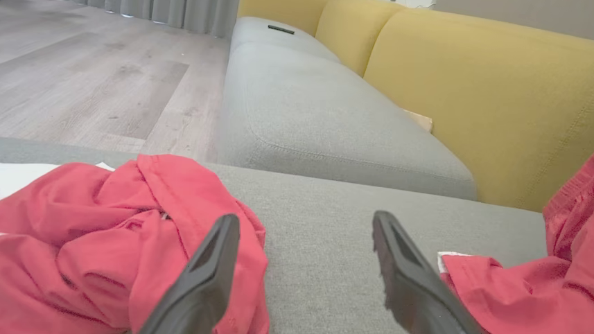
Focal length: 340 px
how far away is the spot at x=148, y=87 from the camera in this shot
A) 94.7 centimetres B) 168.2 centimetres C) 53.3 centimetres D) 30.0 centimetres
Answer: B) 168.2 centimetres
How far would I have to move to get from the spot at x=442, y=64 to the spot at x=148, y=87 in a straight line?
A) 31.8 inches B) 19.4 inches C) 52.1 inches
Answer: C) 52.1 inches
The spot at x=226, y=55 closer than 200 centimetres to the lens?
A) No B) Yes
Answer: A) No
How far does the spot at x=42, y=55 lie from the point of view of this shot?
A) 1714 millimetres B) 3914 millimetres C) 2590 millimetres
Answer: A) 1714 millimetres
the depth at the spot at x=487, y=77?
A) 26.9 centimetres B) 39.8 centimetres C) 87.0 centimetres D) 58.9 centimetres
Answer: C) 87.0 centimetres
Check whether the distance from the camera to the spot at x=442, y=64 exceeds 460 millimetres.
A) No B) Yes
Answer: B) Yes
